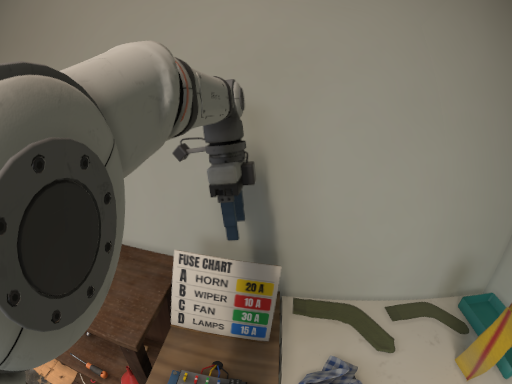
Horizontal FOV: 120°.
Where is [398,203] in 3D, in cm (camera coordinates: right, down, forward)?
(43.5, 3.5, 65.9)

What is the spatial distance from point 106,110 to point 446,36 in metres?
0.868

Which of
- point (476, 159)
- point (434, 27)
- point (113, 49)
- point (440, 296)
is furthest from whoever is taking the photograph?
point (440, 296)

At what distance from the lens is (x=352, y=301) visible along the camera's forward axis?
770mm

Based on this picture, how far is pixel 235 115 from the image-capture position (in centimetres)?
37.3

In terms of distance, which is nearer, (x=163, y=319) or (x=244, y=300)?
(x=244, y=300)

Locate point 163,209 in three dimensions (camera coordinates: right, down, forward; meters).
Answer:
(-0.290, 0.055, 0.728)

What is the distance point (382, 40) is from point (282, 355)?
2.929 ft

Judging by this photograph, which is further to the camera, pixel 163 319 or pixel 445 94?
pixel 163 319

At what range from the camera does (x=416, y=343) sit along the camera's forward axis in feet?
1.836

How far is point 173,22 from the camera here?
0.543m

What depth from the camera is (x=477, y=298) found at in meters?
0.683

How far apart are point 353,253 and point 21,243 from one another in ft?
2.629

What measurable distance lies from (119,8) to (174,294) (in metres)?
0.868

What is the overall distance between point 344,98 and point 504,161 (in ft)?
2.308

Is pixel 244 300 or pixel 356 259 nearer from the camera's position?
pixel 244 300

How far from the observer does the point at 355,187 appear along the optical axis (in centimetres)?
65.6

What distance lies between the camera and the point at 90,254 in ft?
0.212

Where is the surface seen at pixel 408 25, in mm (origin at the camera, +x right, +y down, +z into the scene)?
(433, -473, 486)

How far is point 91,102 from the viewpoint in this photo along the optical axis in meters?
0.065

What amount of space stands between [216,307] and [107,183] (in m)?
0.588

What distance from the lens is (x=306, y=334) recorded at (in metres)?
0.627

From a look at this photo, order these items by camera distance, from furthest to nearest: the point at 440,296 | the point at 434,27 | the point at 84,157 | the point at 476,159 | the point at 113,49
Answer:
the point at 440,296
the point at 476,159
the point at 434,27
the point at 113,49
the point at 84,157
